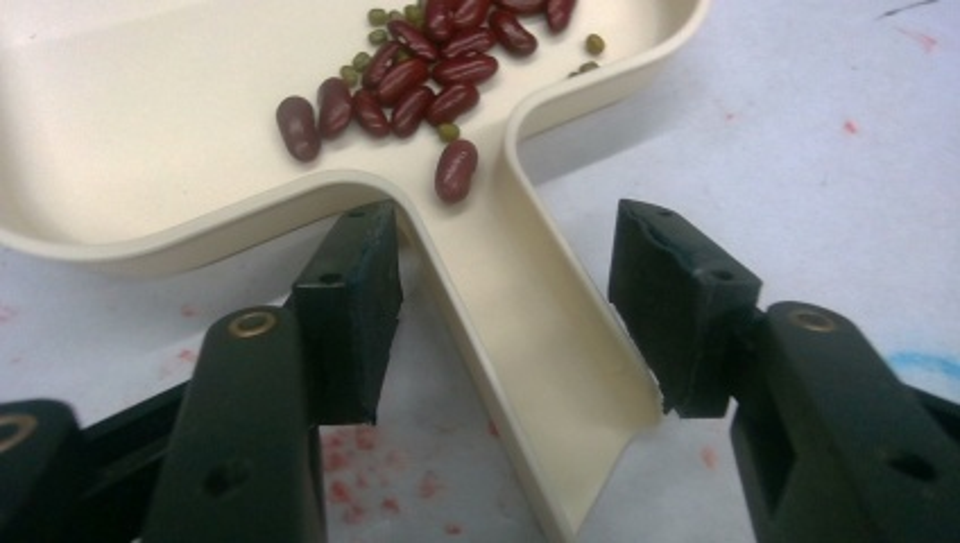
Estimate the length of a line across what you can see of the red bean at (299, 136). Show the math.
Physical size ~ 1.6 cm
Edge pixels: (291, 98), (305, 160)
Size in the image = sqrt((305 - 291)**2 + (160 - 98)**2) = 64 px
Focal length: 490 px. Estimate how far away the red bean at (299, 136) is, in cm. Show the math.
Distance = focal length * physical size / size in the image = 490 * 1.6 / 64 = 12.2 cm
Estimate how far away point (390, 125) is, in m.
0.12
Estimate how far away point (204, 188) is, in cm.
11.6
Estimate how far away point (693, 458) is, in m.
0.10
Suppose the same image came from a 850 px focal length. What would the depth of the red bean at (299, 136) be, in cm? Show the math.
Distance = focal length * physical size / size in the image = 850 * 1.6 / 64 = 21.2 cm
